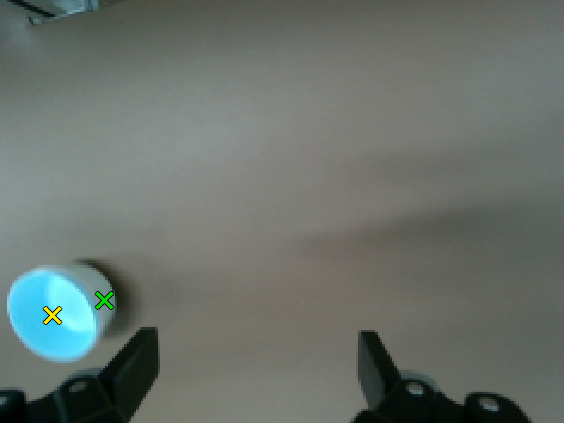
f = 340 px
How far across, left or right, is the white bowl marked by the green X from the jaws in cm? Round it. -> 22 cm to the left
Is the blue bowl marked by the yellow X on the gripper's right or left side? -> left
